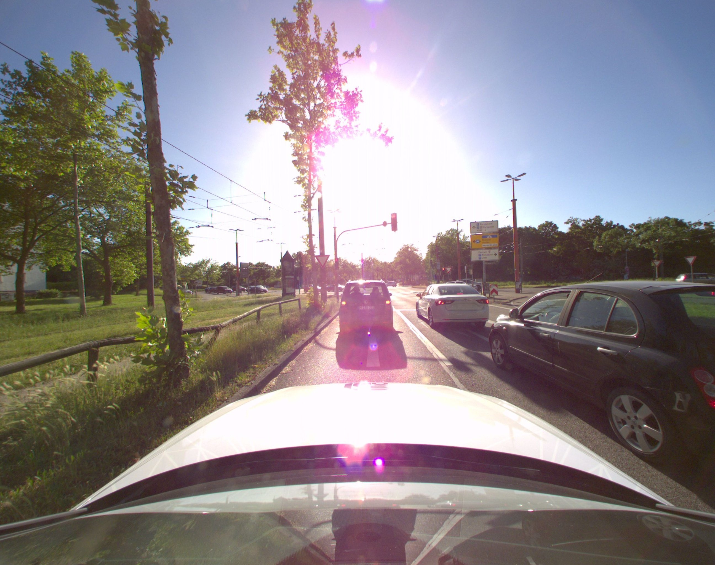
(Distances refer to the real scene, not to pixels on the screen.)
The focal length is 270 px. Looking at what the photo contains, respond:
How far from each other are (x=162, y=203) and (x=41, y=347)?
6657 millimetres

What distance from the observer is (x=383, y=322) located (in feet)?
26.4

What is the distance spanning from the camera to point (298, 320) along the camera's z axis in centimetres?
895

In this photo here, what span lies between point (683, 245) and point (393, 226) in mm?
65470

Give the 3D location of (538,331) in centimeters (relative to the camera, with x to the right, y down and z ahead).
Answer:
(242, 69, 368)

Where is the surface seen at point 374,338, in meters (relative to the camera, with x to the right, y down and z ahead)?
(0.33, 1.56, 7.30)

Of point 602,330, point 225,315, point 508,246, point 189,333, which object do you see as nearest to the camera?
point 602,330

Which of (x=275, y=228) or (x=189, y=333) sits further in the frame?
(x=275, y=228)

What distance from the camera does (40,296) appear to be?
35295mm

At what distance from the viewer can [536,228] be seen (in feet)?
220

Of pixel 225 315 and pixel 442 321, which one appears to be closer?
pixel 442 321

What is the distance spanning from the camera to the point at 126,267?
28473 mm

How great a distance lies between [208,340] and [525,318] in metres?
4.88

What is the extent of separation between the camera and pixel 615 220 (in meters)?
57.4

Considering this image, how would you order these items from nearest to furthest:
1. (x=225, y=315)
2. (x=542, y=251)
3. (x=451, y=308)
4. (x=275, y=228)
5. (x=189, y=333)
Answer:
(x=189, y=333) → (x=451, y=308) → (x=225, y=315) → (x=275, y=228) → (x=542, y=251)

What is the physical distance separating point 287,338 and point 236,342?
121 cm

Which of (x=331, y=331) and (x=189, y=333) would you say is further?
(x=331, y=331)

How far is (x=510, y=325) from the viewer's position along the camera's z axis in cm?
439

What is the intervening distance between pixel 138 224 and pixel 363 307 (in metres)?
26.8

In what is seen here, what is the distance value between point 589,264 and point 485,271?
21875 mm

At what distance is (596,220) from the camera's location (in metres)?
61.8

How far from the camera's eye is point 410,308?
15502 millimetres

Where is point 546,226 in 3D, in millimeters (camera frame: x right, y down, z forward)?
(45039, -13194, 65636)
